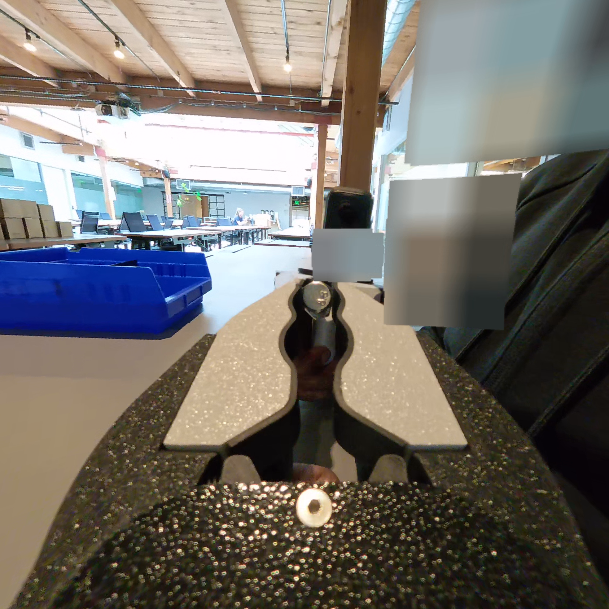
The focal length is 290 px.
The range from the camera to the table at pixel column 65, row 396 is 290 mm.
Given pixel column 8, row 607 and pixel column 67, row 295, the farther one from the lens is pixel column 67, row 295.
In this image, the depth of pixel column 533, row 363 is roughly 159 mm.
